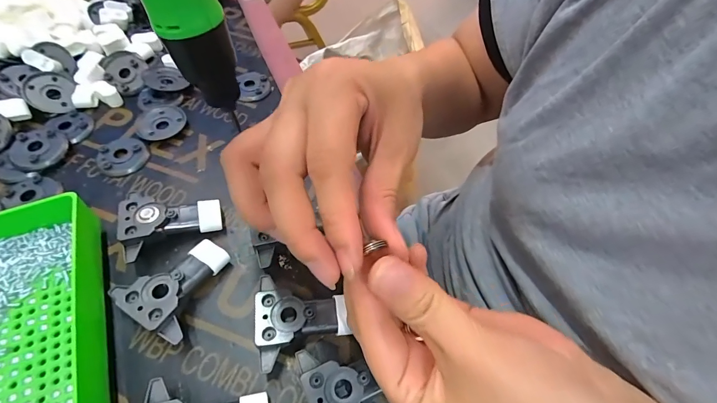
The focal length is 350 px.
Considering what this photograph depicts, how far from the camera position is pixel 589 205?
0.20m

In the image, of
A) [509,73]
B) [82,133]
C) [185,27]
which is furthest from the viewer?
[82,133]

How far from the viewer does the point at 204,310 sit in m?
0.24

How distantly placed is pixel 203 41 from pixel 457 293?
28.4 centimetres

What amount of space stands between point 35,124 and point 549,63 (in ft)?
1.40

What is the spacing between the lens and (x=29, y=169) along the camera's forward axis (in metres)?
0.29

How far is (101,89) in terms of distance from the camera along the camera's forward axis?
331mm

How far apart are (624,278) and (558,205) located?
0.05m

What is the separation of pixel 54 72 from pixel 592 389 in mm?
471

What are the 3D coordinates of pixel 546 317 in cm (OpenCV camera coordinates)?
(12.7, 7.8, 23.8)

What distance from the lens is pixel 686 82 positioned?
0.511 ft

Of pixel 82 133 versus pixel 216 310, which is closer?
pixel 216 310

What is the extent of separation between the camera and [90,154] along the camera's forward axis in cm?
30.5

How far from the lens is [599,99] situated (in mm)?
190

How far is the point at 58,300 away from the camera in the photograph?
22.6cm

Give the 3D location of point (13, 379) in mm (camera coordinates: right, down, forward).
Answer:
(-196, 101, 200)

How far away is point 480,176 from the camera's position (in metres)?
0.36

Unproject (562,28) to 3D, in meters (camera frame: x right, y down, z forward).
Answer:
(0.118, -0.100, 0.203)

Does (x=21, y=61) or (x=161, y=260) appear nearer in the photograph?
(x=161, y=260)

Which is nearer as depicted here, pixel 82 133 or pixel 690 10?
pixel 690 10

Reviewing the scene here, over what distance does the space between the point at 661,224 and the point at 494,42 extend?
0.17 metres

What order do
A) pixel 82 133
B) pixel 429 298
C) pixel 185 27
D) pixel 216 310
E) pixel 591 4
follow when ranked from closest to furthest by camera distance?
pixel 429 298
pixel 185 27
pixel 591 4
pixel 216 310
pixel 82 133

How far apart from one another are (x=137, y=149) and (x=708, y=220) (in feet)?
1.25
